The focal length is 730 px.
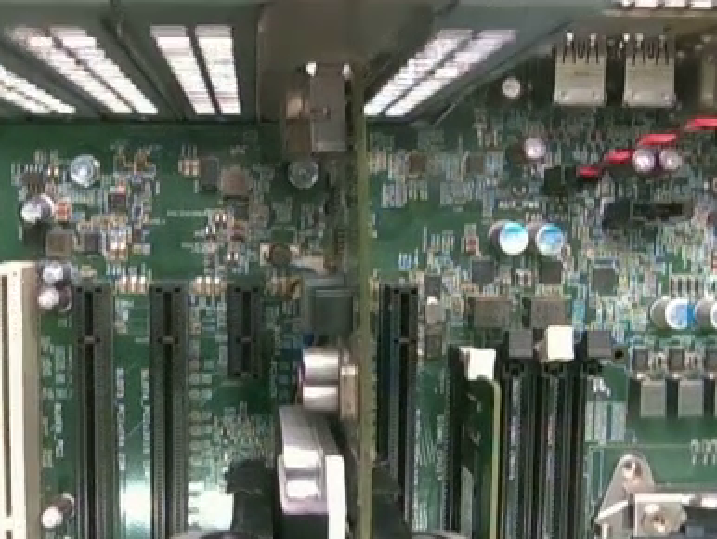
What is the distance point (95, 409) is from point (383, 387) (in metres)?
0.079

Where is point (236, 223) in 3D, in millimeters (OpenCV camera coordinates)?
(-33, -12, 196)

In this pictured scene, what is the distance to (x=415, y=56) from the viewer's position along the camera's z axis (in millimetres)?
120

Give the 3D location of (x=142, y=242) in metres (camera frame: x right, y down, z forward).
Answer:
(-0.058, -0.007, 0.193)

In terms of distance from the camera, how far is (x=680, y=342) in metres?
0.215

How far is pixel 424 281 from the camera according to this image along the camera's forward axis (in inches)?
8.02

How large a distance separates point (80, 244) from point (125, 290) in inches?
0.68

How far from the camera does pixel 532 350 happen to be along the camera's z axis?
191mm

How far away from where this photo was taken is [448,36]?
10.7cm

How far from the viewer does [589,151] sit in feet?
0.681

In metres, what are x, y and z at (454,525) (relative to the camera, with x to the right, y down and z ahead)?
(0.026, 0.071, 0.206)

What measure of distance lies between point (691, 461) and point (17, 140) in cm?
20.7

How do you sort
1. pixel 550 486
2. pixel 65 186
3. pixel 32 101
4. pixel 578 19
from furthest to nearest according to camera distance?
pixel 550 486
pixel 65 186
pixel 32 101
pixel 578 19

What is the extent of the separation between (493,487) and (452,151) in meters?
0.088

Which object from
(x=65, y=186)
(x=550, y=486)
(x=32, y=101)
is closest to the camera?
(x=32, y=101)

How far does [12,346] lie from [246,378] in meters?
0.062

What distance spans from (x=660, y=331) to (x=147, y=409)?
0.472ft

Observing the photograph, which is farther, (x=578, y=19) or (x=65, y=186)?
(x=65, y=186)

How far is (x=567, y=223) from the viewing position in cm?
20.8

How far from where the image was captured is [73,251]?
19.0cm

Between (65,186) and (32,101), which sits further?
(65,186)

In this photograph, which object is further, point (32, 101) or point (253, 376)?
point (253, 376)

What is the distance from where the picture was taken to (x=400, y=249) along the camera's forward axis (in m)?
0.202
